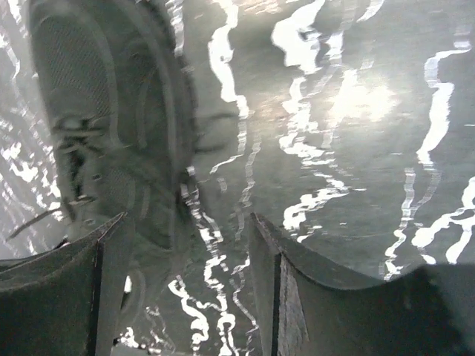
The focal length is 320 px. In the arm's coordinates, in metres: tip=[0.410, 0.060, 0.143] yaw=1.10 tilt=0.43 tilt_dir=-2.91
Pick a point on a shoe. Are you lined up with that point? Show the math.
Shoe: pixel (116, 87)
Going straight down, the gripper lands at: (240, 121)
Offset right in the image ≈ -0.069 m
Offset up in the image ≈ 0.038 m
Image right, in the arm's axes = (cos(yaw), sin(yaw)) = (cos(1.10), sin(1.10)) = (0.454, 0.891)
Image up, in the arm's axes = (-sin(yaw), cos(yaw)) = (-0.891, 0.454)
Move = offset right * image right + offset up * image up = -0.069 * (0.454, 0.891) + 0.038 * (-0.891, 0.454) = (-0.065, -0.044) m
New position = tip + move = (0.410, 0.060) + (-0.065, -0.044) = (0.345, 0.016) m
Length of the move = sqrt((-0.065)^2 + (-0.044)^2) = 0.078 m
Lined up (within 0.02 m)? 0.078 >= 0.02, so no
